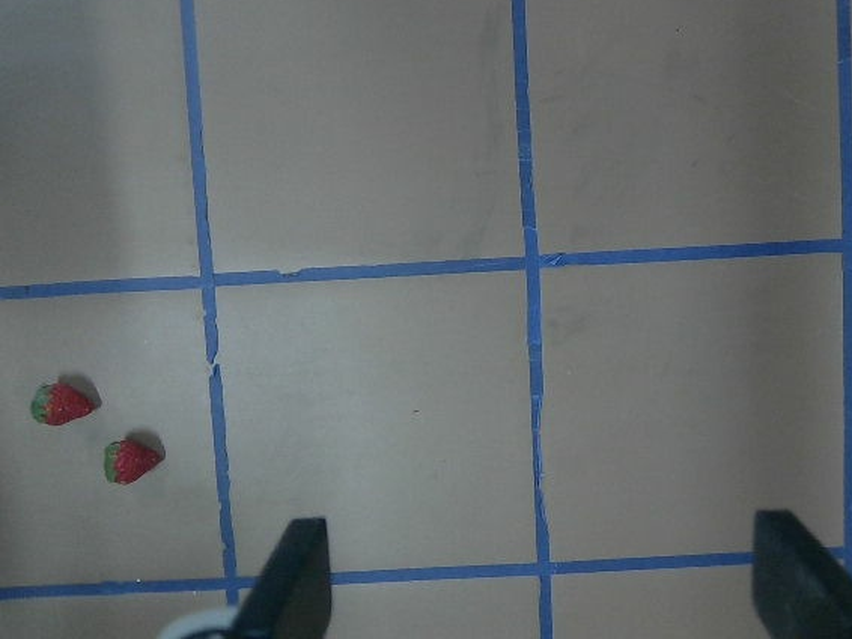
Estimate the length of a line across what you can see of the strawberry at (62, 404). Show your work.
Physical span ≈ 2.9 cm
Opposite edges: (62, 384), (62, 423)
Span in the image = 423 − 384 = 39 px
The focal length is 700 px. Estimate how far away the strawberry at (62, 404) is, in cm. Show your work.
Distance from the camera = focal length × physical span / span in the image = 700 × 2.9 / 39 = 52.1 cm
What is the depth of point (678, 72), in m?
0.514
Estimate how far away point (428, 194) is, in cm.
52.2
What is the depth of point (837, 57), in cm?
51.2
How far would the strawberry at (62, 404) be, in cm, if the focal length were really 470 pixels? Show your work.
Distance from the camera = focal length × physical span / span in the image = 470 × 2.9 / 39 = 34.9 cm
